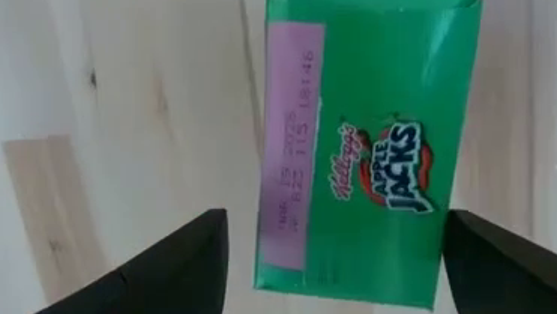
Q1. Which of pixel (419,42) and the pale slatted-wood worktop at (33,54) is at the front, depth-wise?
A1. Pixel (419,42)

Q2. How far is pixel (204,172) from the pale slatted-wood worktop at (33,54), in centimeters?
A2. 9.8 cm

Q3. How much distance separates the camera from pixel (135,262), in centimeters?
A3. 7.8 cm

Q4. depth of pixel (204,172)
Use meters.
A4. 0.238 m

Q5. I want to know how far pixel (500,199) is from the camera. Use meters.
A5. 0.224 m

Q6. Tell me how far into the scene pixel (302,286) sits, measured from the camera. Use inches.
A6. 4.0 in

